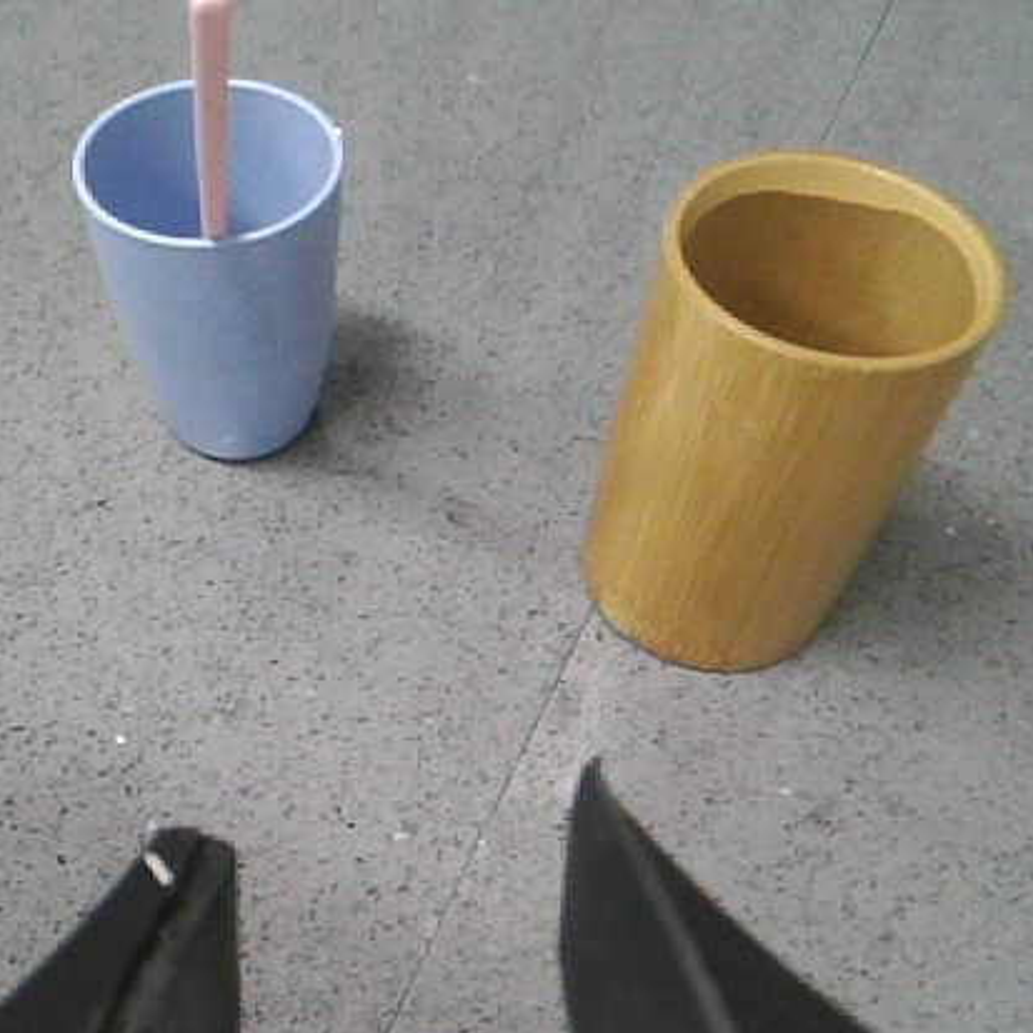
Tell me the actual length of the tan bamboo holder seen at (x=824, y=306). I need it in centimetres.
Best guess, 14.7 cm.
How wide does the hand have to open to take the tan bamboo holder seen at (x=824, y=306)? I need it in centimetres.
Somewhere near 7.7 cm.
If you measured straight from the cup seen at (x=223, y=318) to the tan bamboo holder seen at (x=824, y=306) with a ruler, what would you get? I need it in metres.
I get 0.172 m.
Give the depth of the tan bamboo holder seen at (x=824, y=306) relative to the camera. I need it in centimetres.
Estimated at 35.1 cm.
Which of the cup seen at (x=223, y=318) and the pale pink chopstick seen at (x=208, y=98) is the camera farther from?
The cup lies farther out.
